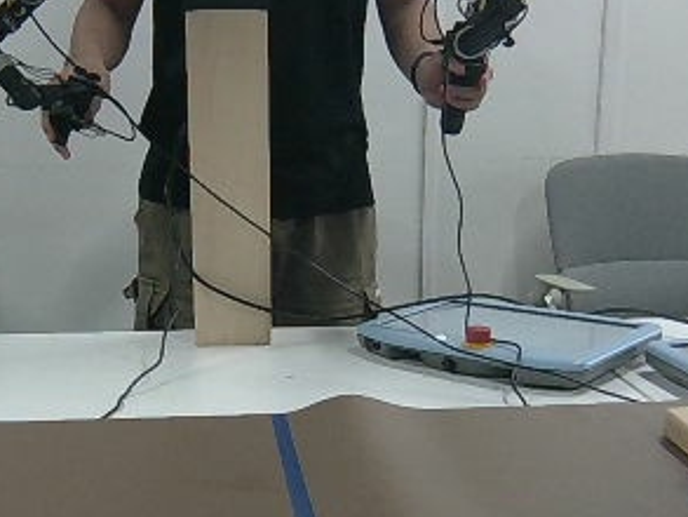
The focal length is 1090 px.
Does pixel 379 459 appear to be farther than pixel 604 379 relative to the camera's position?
No

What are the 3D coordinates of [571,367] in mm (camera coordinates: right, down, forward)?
(233, 113, 1133)

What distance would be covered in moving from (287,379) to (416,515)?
63.1cm

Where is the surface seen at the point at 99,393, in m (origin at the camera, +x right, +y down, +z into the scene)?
(-0.256, 0.141, 1.124)

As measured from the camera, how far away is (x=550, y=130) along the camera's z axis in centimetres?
269.4

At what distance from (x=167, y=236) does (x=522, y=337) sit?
0.651 m

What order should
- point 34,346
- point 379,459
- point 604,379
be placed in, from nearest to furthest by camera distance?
point 379,459 < point 604,379 < point 34,346

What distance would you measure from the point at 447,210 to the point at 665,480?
2072 mm

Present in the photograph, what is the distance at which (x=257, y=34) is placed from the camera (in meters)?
1.275

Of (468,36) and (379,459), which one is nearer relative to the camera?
(379,459)

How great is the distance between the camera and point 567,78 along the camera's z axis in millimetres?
2678

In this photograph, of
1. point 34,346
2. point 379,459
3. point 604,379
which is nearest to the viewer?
point 379,459

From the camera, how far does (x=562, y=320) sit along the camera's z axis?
1322 millimetres

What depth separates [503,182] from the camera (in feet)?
8.838

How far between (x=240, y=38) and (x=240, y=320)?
1.082 feet

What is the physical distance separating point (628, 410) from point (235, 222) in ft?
2.174

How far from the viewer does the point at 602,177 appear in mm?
2555

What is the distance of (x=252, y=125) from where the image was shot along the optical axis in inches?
50.89

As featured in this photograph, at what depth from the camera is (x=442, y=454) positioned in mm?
652

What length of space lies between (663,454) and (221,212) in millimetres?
747

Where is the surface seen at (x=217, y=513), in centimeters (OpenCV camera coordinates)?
(-6.6, 13.3, 55.8)

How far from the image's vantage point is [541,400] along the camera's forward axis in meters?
1.105
